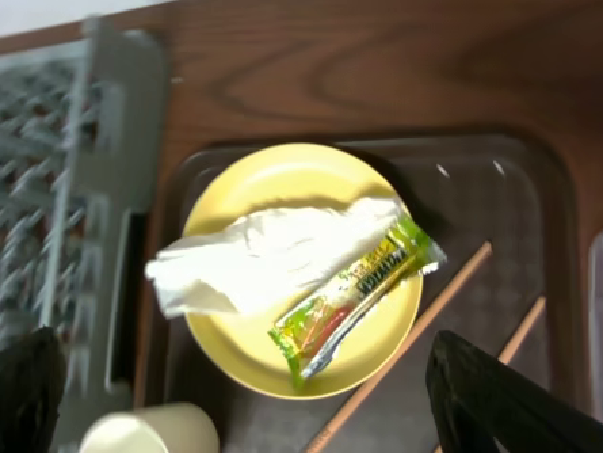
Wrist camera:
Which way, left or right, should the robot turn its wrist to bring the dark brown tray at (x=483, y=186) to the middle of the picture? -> right
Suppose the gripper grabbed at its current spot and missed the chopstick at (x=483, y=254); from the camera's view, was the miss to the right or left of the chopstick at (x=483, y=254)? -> left
